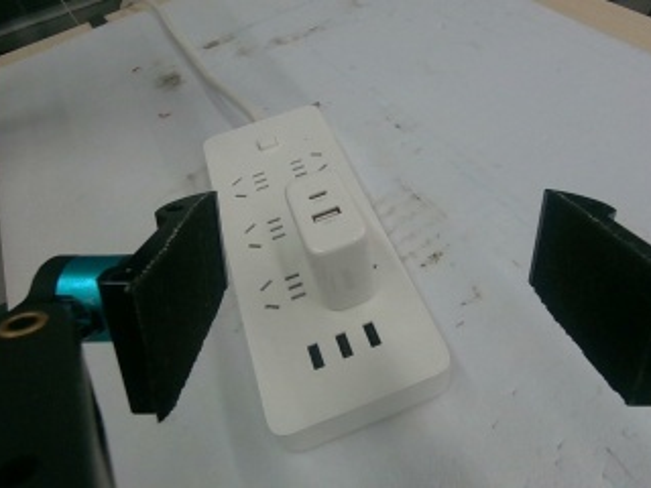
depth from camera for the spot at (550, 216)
4.0 inches
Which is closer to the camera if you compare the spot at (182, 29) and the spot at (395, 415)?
the spot at (395, 415)
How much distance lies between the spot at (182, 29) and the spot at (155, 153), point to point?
8.3 inches
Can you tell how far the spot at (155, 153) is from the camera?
14.5 inches
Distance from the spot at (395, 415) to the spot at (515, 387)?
2.3 inches
